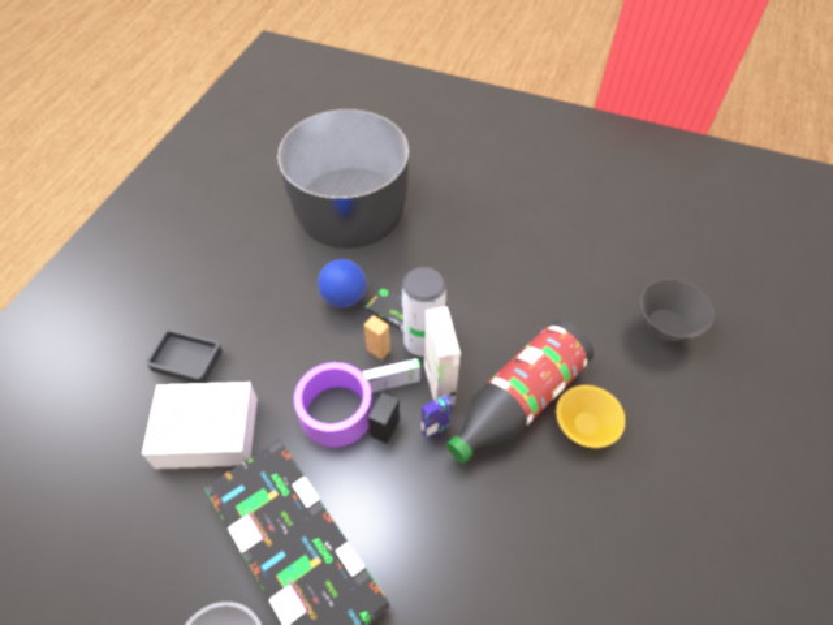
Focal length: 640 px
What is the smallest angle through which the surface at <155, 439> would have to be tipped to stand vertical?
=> 90°
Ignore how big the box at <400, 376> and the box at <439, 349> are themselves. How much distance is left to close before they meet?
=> 1.1 centimetres
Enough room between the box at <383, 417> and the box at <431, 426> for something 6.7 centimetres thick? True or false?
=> False
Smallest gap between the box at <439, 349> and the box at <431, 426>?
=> 1.7 centimetres
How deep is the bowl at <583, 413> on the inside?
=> 2.3 centimetres
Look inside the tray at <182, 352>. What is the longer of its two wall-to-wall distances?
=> 7.4 centimetres
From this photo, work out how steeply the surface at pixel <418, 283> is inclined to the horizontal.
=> 0°
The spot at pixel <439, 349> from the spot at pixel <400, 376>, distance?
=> 11.8 centimetres
